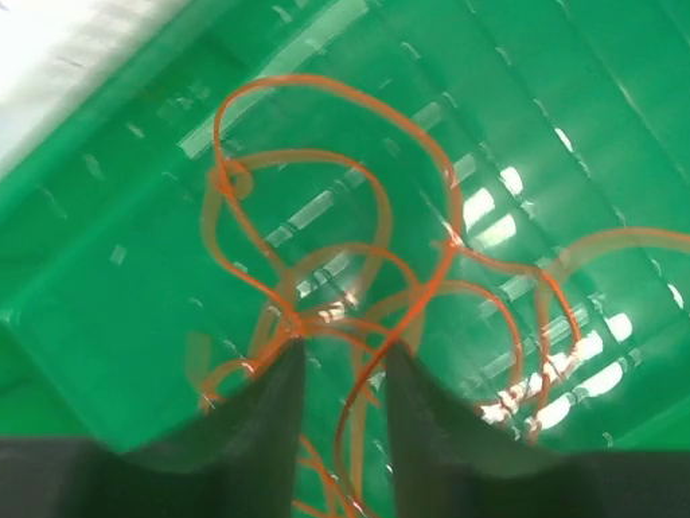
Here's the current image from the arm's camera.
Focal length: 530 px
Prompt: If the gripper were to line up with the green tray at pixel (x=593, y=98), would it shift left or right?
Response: right

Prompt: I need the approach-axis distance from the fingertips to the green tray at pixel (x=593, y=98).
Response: ~11.0 cm

